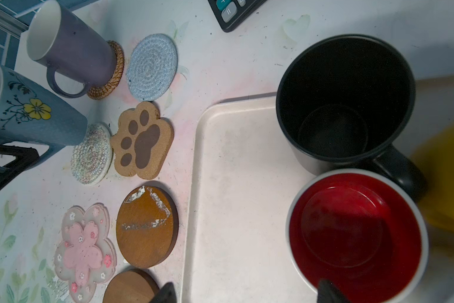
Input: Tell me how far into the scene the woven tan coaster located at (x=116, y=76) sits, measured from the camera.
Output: Around 362mm.
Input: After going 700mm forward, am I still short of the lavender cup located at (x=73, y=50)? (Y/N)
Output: N.
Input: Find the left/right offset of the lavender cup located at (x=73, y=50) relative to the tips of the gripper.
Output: 254mm left.
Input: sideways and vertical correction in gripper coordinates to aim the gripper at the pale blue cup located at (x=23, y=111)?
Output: 263mm left, then 45mm up.
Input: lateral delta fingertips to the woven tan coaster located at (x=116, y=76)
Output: 227mm left.
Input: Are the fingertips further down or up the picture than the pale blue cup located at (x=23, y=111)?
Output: Down.
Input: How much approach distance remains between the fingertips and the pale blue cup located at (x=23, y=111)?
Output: Around 189mm.
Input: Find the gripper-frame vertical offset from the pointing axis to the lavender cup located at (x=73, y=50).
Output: 112mm up.
